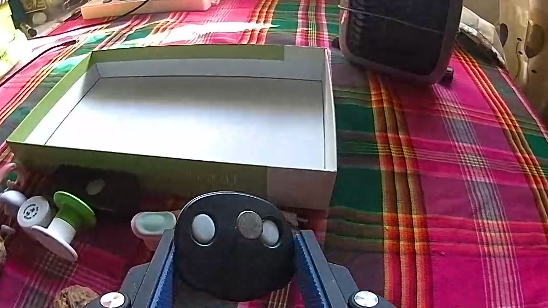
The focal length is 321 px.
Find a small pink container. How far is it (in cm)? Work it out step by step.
Position in the image: (151, 225)
Edges: (139, 238), (162, 210)
Span in the image = sqrt((162 - 139)^2 + (238 - 210)^2) = 36 px
Physical span: about 2.0 cm
Depth = focal length * physical span / span in the image = 321 * 2.0 / 36 = 17.8 cm
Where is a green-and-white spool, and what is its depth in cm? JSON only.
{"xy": [66, 225], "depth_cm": 16.7}
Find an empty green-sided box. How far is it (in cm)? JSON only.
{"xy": [184, 120], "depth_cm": 25.8}
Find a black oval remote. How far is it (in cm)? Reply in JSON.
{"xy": [234, 251], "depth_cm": 10.7}
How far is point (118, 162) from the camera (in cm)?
19.1
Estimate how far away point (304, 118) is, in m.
0.25
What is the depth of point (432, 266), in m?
0.15
